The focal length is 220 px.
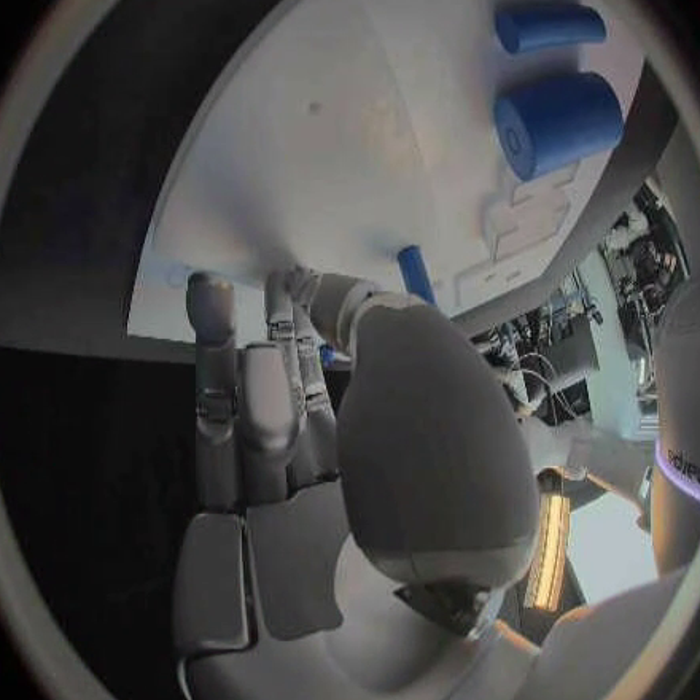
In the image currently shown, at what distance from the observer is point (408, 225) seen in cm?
11.8

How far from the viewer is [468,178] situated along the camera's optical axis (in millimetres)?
92

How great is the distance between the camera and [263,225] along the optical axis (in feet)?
0.306

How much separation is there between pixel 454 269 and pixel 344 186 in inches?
5.54

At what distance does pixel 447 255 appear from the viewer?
159mm

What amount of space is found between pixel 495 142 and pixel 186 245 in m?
0.160

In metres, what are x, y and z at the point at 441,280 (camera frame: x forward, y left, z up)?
(0.202, -0.093, 0.057)

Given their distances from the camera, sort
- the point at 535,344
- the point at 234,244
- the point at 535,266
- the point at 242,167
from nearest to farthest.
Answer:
the point at 242,167, the point at 234,244, the point at 535,266, the point at 535,344

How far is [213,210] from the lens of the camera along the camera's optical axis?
0.076 m

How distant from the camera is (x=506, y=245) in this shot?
5.14 inches

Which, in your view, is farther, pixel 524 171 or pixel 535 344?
pixel 535 344

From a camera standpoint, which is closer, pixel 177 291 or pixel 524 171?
pixel 524 171

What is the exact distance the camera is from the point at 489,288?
25.6 centimetres

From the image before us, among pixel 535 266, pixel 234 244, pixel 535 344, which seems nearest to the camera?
pixel 234 244

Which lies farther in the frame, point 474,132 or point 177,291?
point 177,291

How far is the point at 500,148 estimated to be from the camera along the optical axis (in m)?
0.074

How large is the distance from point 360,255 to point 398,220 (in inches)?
1.25

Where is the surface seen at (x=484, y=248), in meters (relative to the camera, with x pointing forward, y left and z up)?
(0.159, -0.118, 0.072)

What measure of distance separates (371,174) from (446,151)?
37mm

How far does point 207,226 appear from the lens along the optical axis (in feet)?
0.270

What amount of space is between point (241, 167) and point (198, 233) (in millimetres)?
39

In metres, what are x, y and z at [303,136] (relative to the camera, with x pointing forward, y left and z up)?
(0.062, 0.017, 0.062)

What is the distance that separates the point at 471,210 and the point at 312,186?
102mm
